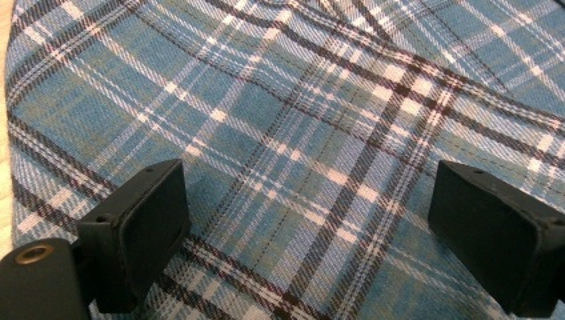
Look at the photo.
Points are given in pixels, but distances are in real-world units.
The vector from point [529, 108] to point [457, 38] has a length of four centimetres.
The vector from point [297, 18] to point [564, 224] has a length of eleven centimetres.
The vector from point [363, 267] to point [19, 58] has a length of fifteen centimetres.
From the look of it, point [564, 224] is six centimetres from the camera.
